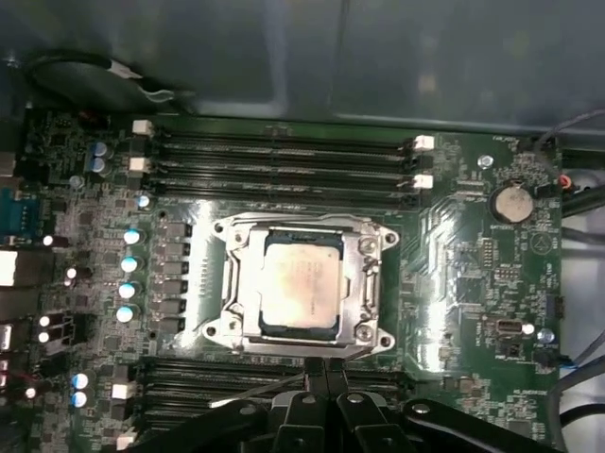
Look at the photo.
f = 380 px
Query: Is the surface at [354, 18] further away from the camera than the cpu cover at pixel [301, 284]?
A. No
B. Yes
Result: A
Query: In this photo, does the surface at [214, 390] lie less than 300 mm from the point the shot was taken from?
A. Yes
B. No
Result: A
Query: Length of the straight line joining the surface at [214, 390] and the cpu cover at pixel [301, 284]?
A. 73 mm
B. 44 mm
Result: A
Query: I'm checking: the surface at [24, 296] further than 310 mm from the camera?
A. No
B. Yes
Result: A
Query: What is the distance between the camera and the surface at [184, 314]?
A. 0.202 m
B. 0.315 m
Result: A
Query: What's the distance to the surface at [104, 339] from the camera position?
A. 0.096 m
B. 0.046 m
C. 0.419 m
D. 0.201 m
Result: D
